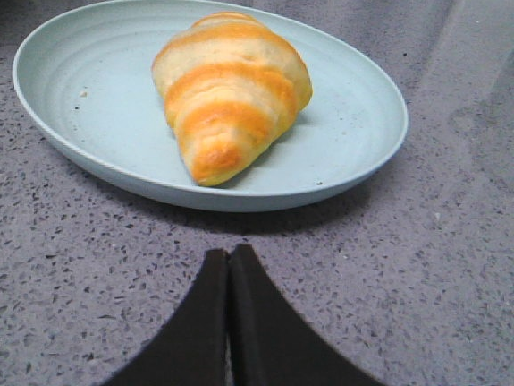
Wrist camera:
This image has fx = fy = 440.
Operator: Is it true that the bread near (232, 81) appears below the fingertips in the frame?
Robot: no
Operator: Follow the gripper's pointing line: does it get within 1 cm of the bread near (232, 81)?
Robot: no
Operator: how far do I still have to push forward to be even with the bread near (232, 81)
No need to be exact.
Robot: 0.11 m
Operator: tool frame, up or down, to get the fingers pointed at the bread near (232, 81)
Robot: up
